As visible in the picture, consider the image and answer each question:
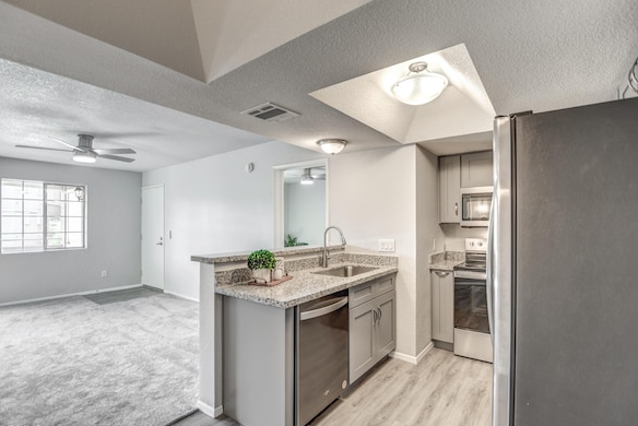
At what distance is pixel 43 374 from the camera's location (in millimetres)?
2747

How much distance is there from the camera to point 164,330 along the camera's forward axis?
3916 millimetres

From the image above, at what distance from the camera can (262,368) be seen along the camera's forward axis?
1.96 m

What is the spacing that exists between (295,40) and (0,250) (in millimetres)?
6481

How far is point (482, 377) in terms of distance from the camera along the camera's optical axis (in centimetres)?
274

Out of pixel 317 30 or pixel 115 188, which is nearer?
pixel 317 30

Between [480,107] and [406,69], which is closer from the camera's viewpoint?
[406,69]

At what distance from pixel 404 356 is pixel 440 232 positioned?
59.2 inches

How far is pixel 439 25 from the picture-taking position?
4.04ft

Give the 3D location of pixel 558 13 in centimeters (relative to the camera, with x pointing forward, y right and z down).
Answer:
(116, 87, -72)

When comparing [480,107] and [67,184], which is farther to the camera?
[67,184]

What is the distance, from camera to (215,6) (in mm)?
1600

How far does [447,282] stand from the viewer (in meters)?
3.30

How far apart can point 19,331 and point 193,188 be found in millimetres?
2985

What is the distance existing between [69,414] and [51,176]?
5020mm

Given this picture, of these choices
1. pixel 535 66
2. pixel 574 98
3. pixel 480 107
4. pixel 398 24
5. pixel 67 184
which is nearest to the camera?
pixel 398 24

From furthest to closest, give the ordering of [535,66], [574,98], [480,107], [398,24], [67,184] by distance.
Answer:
[67,184] → [480,107] → [574,98] → [535,66] → [398,24]

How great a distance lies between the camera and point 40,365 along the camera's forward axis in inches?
115

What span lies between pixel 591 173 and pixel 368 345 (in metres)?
2.14

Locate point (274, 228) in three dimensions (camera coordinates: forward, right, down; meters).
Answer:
(4.24, -0.61, 0.22)

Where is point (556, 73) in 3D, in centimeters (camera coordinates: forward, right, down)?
(160, 119, -70)

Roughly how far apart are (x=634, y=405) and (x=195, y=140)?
4434 millimetres

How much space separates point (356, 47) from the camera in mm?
1392
